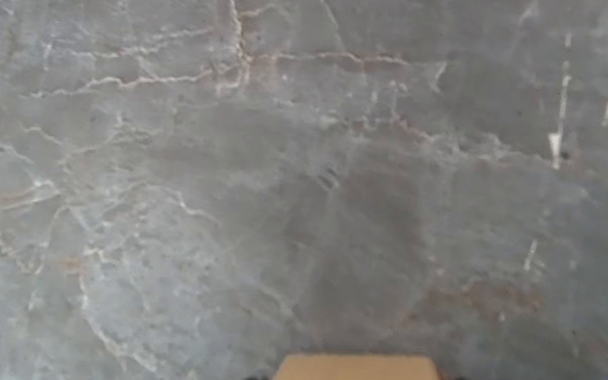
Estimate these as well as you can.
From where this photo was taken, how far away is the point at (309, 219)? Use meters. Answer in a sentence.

The point at (309, 219) appears at a camera distance of 0.111 m.

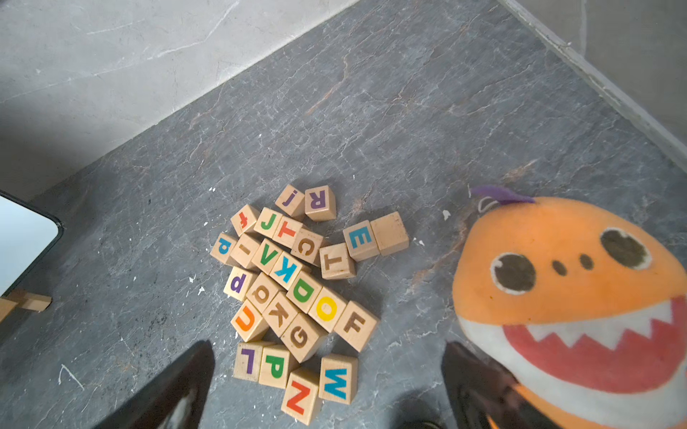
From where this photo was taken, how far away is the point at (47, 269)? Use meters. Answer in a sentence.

The point at (47, 269) appears at a camera distance of 0.442 m.

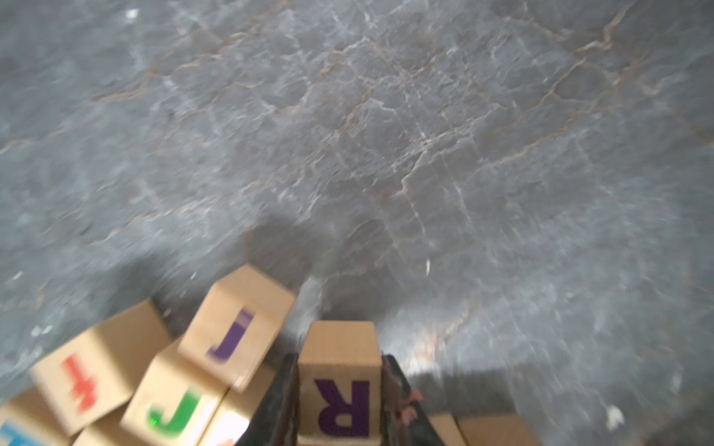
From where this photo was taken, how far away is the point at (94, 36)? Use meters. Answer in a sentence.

The point at (94, 36) appears at a camera distance of 0.115 m.

